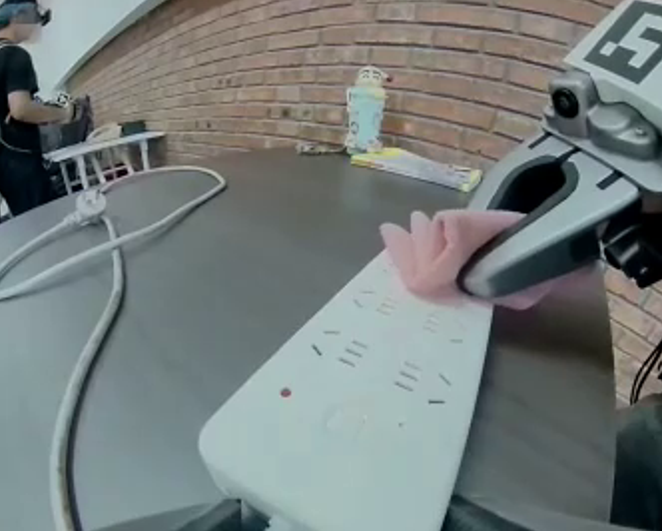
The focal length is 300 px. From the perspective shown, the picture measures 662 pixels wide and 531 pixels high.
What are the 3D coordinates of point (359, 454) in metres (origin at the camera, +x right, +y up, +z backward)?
(0.009, -0.059, -0.082)

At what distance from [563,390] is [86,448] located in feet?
0.86

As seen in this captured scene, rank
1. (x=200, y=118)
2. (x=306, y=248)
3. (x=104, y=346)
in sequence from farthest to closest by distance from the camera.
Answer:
(x=200, y=118)
(x=306, y=248)
(x=104, y=346)

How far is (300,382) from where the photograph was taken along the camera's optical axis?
11.8 cm

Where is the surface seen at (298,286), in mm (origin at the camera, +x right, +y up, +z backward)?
(-24, -15, -225)

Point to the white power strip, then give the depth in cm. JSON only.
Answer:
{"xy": [363, 388], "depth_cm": 11.0}

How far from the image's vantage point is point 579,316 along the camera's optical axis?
0.22 metres

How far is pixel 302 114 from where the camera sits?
1.06 metres

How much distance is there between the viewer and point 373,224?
0.35 meters

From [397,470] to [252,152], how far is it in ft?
2.73

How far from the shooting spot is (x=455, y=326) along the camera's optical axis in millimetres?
146

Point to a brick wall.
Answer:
(463,26)

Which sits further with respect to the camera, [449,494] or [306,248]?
[306,248]

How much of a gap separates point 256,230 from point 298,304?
0.14 meters

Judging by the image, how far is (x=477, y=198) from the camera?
19.2 centimetres

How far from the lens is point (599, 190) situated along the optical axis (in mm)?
122

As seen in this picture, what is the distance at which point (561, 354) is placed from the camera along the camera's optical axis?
0.569 ft

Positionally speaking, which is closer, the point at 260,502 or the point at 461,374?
the point at 260,502

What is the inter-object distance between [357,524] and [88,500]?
111 mm
